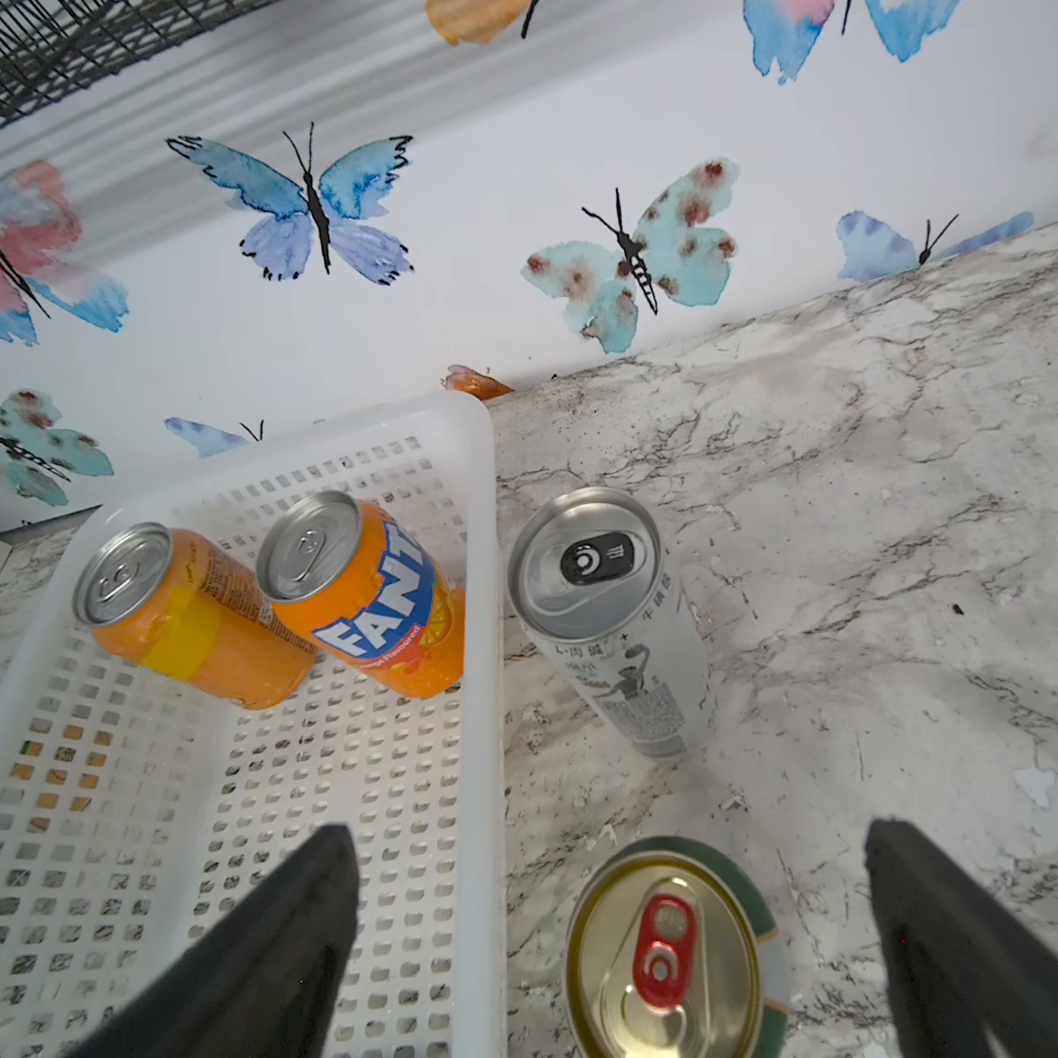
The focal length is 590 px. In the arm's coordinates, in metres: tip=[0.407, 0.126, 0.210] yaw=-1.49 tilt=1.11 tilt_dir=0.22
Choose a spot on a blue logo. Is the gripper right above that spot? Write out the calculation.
Blue logo: at (377, 613)
Spot straight below the gripper: (684, 915)
Error right in the image ≈ -0.131 m
Error up in the image ≈ 0.112 m
Image right, in the arm's axes = (cos(yaw), sin(yaw)) = (cos(-1.49), sin(-1.49)) = (0.081, -0.997)
Image up, in the arm's axes = (-sin(yaw), cos(yaw)) = (0.997, 0.081)
Move = error right × image right + error up × image up = -0.131 × (0.081, -0.997) + 0.112 × (0.997, 0.081) = (0.101, 0.140) m
Goal = tip + move = (0.407, 0.126) + (0.101, 0.140) = (0.508, 0.266) m
Length of the move = √(0.101² + 0.140²) = 0.173 m
Lined up (within 0.02 m)? 0.173 ≥ 0.02, so no
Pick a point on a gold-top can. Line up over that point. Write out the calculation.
Gold-top can: at (662, 953)
Spot straight below the gripper: (684, 915)
Error right in the image ≈ -0.007 m
Error up in the image ≈ -0.008 m
Image right, in the arm's axes = (cos(yaw), sin(yaw)) = (cos(-1.49), sin(-1.49)) = (0.081, -0.997)
Image up, in the arm's axes = (-sin(yaw), cos(yaw)) = (0.997, 0.081)
Move = error right × image right + error up × image up = -0.007 × (0.081, -0.997) + (-0.008) × (0.997, 0.081) = (-0.009, 0.006) m
Goal = tip + move = (0.407, 0.126) + (-0.009, 0.006) = (0.398, 0.132) m
Length of the move = √((-0.009)² + 0.006²) = 0.011 m
Lined up before moving (within 0.02 m)? 0.011 < 0.02, so yes
